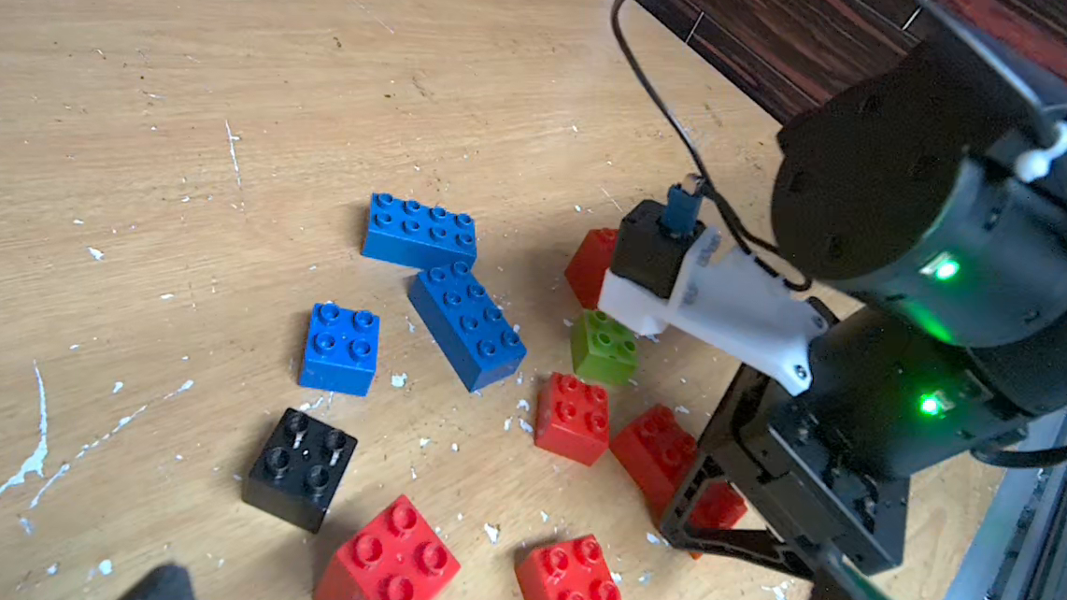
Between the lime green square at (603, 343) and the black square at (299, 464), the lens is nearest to the black square.
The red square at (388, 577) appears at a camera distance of 20.6 centimetres.
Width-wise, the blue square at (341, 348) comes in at 3.2 centimetres.
